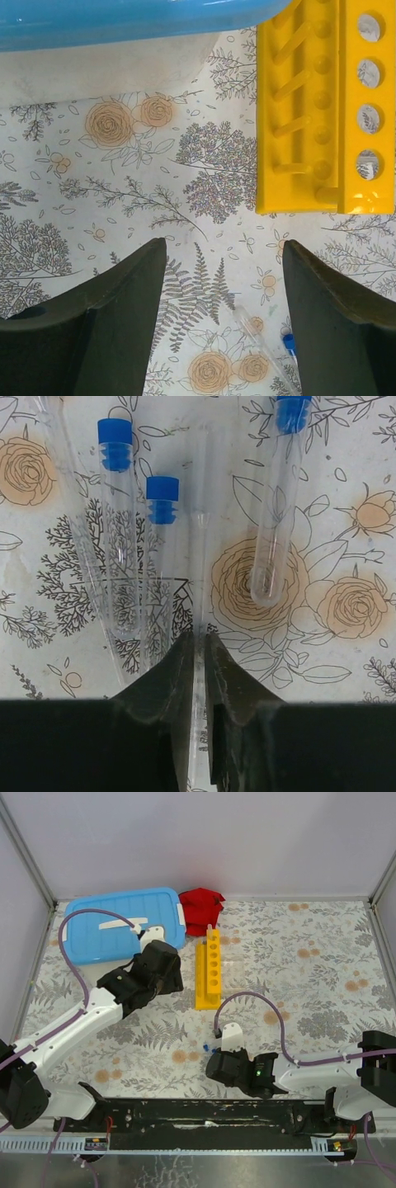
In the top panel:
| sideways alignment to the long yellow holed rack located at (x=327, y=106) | Right by 9.0 centimetres |
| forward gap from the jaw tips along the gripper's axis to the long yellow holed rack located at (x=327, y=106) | 18.9 centimetres |
